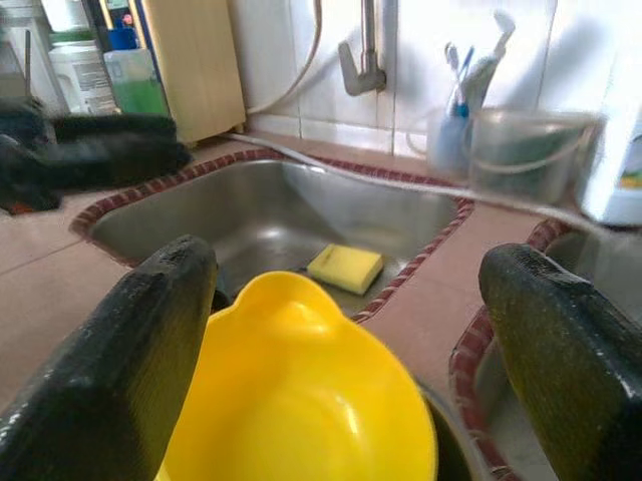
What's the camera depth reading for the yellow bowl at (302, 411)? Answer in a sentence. The depth is 19.3 centimeters.
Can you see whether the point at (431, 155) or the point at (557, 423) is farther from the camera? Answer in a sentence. The point at (431, 155) is farther.
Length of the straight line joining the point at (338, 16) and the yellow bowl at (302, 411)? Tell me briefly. About 56.2 centimeters apart.
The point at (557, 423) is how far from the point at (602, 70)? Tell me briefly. Estimated: 48.0 centimeters.
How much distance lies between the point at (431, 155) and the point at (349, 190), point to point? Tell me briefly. Looks like 12.8 centimeters.
